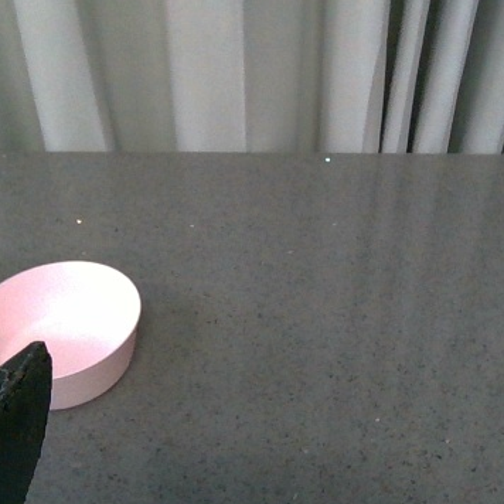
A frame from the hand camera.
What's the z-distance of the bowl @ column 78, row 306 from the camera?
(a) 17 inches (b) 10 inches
a
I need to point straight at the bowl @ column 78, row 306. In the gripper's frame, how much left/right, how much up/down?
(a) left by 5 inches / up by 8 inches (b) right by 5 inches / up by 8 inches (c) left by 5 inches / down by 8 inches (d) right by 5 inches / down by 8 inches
c
